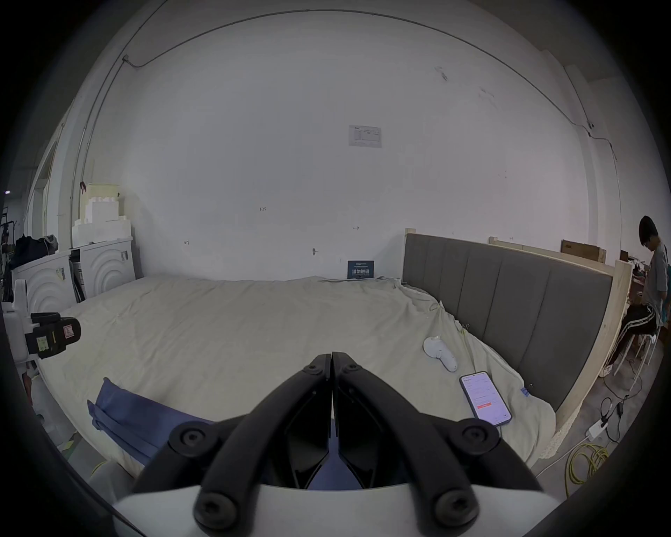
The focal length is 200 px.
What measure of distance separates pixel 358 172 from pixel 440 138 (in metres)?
0.716

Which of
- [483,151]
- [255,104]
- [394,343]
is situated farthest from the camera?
[483,151]

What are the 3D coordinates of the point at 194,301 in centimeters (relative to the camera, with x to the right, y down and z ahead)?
(-68.2, 15.5, 79.9)

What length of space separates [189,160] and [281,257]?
106.9cm

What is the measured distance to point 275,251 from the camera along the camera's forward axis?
1.267 m

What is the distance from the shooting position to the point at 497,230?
4.283ft

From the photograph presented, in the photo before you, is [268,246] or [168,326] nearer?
[168,326]

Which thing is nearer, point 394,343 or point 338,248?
point 394,343

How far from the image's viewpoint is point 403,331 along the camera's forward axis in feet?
1.964

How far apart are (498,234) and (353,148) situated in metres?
1.373

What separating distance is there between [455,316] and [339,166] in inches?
42.44

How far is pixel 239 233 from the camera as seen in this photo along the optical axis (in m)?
1.228

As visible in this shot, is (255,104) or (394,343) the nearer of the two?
(394,343)

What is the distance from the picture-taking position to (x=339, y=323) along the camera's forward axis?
26.28 inches

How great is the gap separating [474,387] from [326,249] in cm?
109.9

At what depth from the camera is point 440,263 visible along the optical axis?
759mm

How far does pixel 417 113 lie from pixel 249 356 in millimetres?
1726

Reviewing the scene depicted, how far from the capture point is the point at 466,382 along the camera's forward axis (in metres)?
0.353

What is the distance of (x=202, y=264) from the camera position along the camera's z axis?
125.2cm

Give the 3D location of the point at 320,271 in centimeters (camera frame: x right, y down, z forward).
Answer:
(-10.0, 1.8, 130.9)

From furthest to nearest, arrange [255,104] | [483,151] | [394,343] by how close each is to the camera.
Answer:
[483,151]
[255,104]
[394,343]

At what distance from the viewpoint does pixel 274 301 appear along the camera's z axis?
867mm

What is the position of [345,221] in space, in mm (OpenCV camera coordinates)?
(59, -308, 1252)
